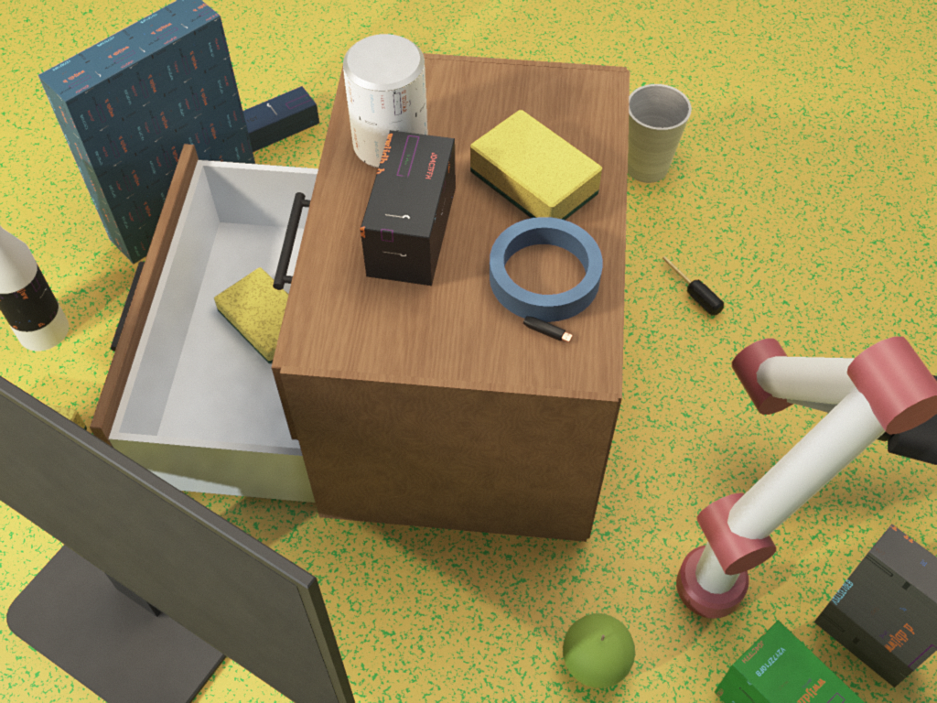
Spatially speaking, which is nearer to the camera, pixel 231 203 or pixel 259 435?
pixel 259 435

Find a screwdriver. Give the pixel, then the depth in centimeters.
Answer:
(700, 292), 130.8 centimeters

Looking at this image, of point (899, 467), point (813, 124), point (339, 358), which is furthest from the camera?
point (813, 124)

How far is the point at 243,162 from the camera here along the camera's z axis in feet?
4.536

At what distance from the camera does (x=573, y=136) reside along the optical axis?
1.078 metres

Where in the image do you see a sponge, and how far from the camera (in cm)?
(254,310), 127.3 cm

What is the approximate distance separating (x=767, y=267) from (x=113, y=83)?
801 millimetres

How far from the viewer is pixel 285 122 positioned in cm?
145.5

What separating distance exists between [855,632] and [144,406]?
0.765 m

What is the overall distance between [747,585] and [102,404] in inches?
26.56

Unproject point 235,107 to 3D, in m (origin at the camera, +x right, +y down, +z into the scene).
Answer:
(-0.282, -0.296, 1.310)

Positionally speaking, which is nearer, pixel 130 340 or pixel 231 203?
pixel 130 340

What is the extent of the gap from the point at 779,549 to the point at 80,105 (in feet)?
2.880

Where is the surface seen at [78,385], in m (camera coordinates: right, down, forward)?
(-0.455, 0.040, 1.260)

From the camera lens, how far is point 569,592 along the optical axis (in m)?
1.121

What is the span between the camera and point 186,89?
1.235 m

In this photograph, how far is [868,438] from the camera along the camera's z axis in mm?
868

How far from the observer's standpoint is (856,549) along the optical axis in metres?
1.147

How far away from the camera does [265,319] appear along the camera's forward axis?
1266 millimetres
